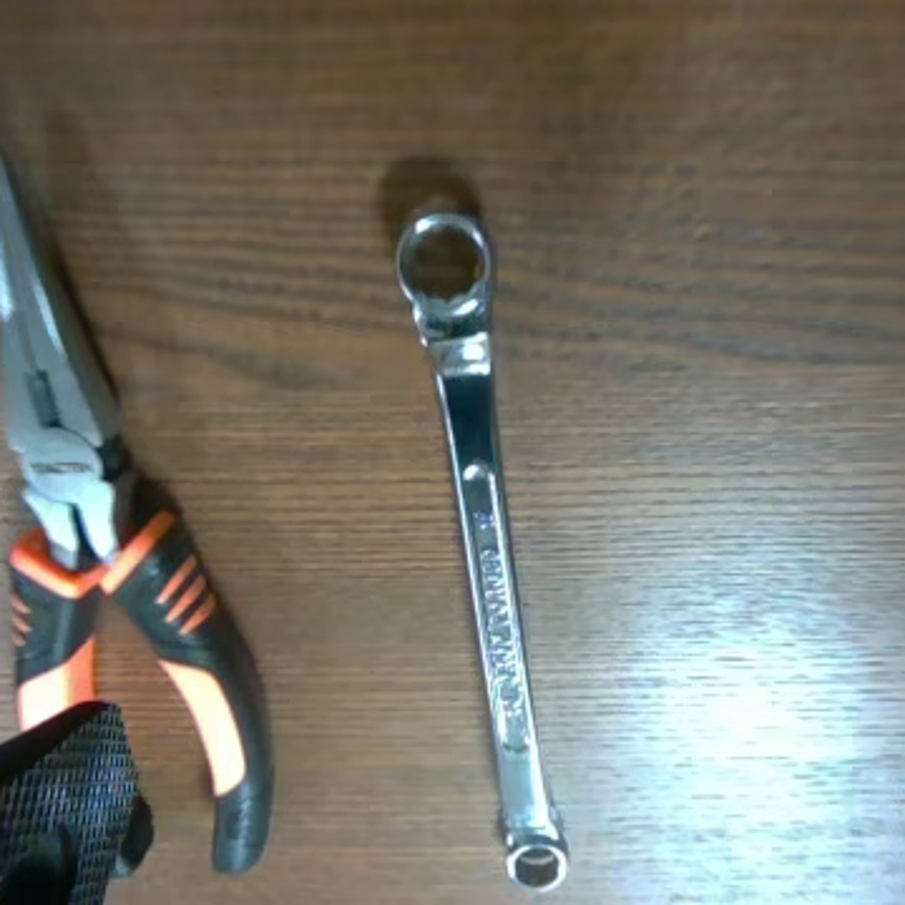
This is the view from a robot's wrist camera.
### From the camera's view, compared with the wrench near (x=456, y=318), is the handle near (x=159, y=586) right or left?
Left.

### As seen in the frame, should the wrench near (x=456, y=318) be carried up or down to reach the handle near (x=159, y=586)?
Down.

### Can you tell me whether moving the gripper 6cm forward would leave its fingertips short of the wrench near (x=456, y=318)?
Yes.

